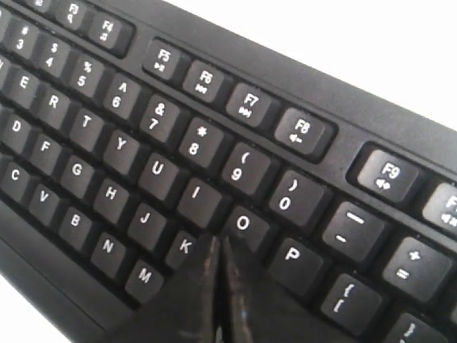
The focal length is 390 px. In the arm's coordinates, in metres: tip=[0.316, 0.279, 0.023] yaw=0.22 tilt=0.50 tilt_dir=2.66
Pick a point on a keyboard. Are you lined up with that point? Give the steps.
Keyboard: at (123, 138)
Spot straight below the gripper: (236, 271)
Offset right in the picture: about -0.048 m
Offset up in the picture: about 0.046 m
Picture right, in the arm's axes = (cos(yaw), sin(yaw)) = (cos(0.22), sin(0.22)) = (0.976, 0.218)
Picture up, in the arm's axes = (-sin(yaw), cos(yaw)) = (-0.218, 0.976)
Move = offset right * picture right + offset up * picture up = -0.048 * (0.976, 0.218) + 0.046 * (-0.218, 0.976) = (-0.057, 0.034) m
Target = tip + move = (0.316, 0.279) + (-0.057, 0.034) = (0.259, 0.313) m
Length of the move = sqrt((-0.057)^2 + 0.034^2) = 0.066 m
Lined up (within 0.02 m)? 0.066 >= 0.02, so no
